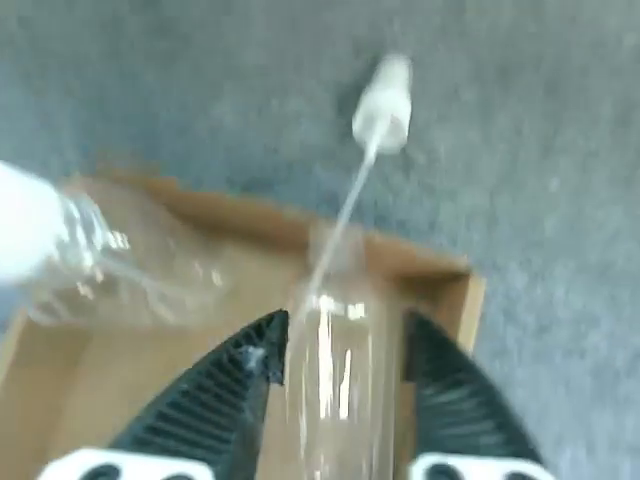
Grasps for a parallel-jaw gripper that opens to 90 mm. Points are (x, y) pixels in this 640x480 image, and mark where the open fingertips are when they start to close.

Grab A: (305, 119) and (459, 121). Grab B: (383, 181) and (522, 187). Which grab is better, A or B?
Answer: A

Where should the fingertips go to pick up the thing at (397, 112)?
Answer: [[333, 104], [433, 112]]

